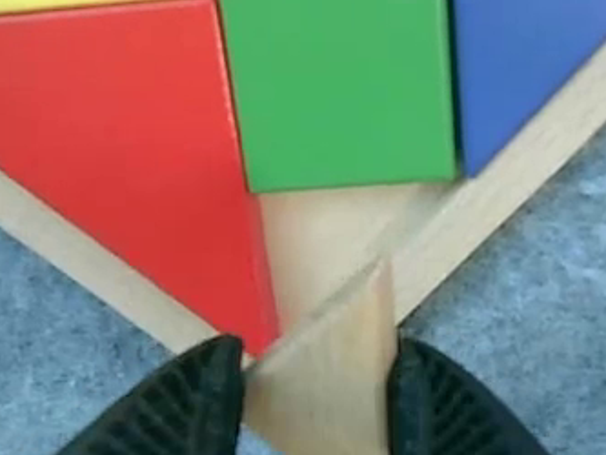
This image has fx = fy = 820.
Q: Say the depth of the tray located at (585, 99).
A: approximately 0.128 m
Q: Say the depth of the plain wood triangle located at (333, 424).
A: approximately 0.121 m
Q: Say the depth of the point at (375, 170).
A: approximately 0.139 m
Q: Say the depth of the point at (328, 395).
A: approximately 0.120 m
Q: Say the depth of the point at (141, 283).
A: approximately 0.158 m
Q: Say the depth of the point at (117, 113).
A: approximately 0.145 m
